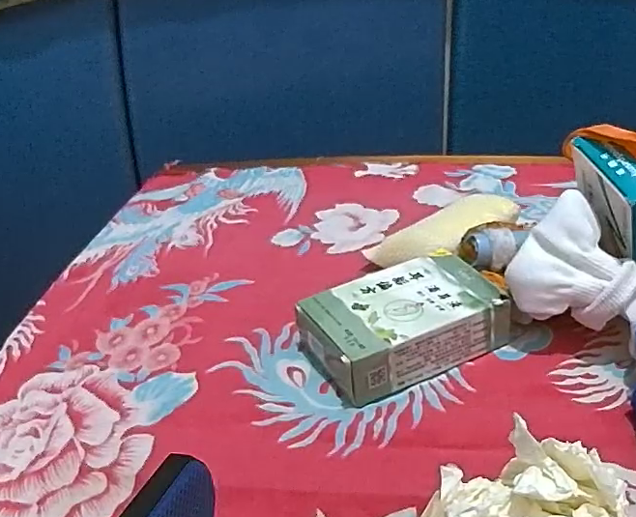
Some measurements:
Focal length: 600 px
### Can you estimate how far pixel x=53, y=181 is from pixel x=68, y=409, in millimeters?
465 mm

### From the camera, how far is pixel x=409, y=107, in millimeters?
705 mm

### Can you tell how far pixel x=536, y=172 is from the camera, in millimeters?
464 mm

